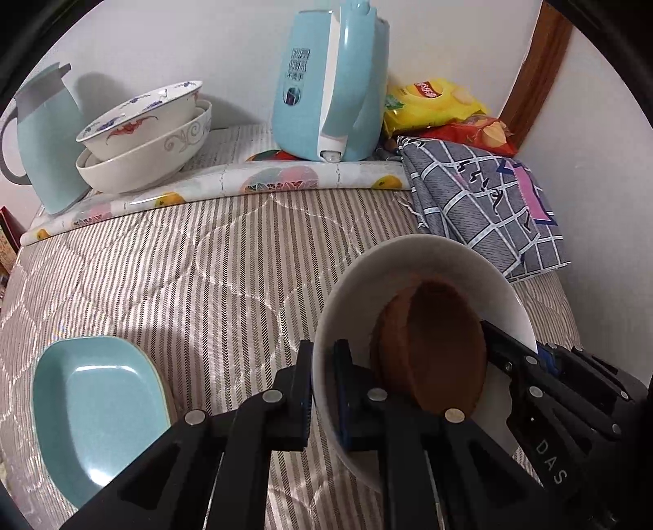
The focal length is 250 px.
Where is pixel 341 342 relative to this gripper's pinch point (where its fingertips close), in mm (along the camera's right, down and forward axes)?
(8, -11, -31)

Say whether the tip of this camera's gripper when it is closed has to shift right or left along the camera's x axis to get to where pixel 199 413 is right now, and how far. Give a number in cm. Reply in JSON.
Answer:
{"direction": "left", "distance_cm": 3.9}

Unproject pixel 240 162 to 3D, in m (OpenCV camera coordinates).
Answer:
(-0.106, -0.156, 0.284)

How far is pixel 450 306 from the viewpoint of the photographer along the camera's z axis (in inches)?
4.68

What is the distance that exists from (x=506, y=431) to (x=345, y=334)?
0.104 meters

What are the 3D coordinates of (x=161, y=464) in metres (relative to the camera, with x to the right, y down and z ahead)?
(-0.044, 0.050, 0.044)

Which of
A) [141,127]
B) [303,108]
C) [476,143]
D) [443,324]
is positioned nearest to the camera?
[443,324]

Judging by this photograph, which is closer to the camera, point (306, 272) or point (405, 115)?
point (306, 272)

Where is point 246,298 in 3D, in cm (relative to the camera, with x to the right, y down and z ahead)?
(-6.2, 1.2, 19.9)

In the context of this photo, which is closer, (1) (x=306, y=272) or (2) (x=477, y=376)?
(2) (x=477, y=376)

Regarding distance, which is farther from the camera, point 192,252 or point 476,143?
point 476,143

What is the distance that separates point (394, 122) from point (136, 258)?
361 millimetres

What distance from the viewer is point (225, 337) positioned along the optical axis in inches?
7.08

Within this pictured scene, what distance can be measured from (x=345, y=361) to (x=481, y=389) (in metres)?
0.077

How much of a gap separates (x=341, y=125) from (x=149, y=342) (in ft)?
0.860

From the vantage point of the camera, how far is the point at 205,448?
5.6 centimetres

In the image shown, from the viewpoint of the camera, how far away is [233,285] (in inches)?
8.00

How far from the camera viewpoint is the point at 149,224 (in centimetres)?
22.4

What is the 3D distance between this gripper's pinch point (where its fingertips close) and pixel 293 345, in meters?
0.060

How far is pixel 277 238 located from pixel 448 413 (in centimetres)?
20.3

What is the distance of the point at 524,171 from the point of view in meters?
0.271

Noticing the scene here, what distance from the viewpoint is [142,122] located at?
0.531 ft

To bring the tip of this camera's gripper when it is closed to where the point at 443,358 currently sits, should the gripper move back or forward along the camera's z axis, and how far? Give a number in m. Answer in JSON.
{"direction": "back", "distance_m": 0.018}

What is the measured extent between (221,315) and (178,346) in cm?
4.4

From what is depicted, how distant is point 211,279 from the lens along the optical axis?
0.203 m

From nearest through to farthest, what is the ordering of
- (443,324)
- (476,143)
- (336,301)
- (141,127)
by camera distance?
1. (336,301)
2. (443,324)
3. (141,127)
4. (476,143)

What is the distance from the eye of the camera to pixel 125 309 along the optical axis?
176 mm
